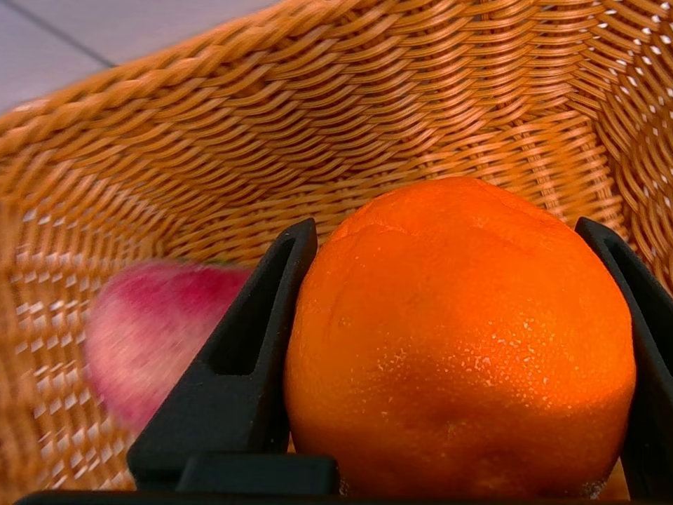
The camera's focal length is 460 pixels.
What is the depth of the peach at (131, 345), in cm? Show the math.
Real span ≈ 6.2 cm
Edges: (97, 393), (191, 263)
Span in pixels = sqrt((191 - 97)^2 + (393 - 263)^2) = 160 px
Depth = focal length * real span / span in pixels = 460 * 6.2 / 160 = 17.8 cm
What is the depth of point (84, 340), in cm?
20.3
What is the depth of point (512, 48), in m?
0.19
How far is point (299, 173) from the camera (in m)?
0.24
